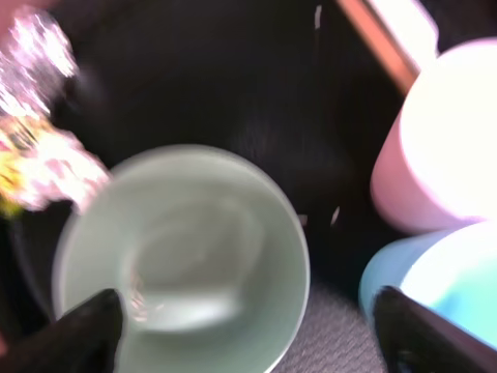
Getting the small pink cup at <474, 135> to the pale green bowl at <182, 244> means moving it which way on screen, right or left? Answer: left
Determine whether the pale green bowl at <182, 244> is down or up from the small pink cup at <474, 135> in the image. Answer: down
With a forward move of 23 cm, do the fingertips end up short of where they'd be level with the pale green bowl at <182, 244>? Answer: no
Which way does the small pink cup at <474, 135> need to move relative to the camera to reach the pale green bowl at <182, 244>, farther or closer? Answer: farther
